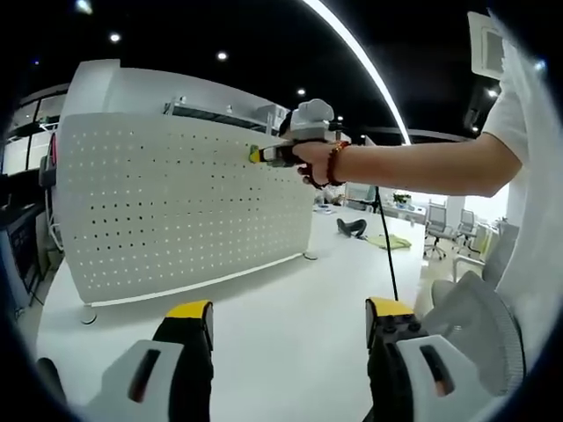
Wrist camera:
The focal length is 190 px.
Prompt: Which is nearer in depth, the white pegboard at pixel <175, 202> or the surface at <353, 366>?
Response: The surface at <353, 366> is closer to the camera.

Prompt: Can you see whether the surface at <188, 204> or the surface at <324, 243> is farther from the camera?
Response: The surface at <324, 243>.

Prompt: Pick the nearer of the white table at pixel <290, 309> and the surface at <387, 99>.
Response: It looks like the white table at pixel <290, 309> is nearer.

Prompt: For this image, determine the depth of the surface at <223, 307>. Use millimeters.
Response: It's 338 millimetres away.

Prompt: Please report the distance between the lens and the surface at <198, 284>. Use millimeters.
Response: 387 millimetres from the camera.

Prompt: Please verify whether the lens is less than 260 millimetres from the surface at <220, 273>. (yes/no)
Response: no

Prompt: Distance from the white pegboard at pixel <175, 202> to the white table at pixel <290, 309>, in millimeters?
Response: Approximately 323 millimetres.

Prompt: Not the pixel distance, the real one: how far is the surface at <353, 366> from the surface at <198, 284>, in millimeters?
Response: Somewhere around 371 millimetres.

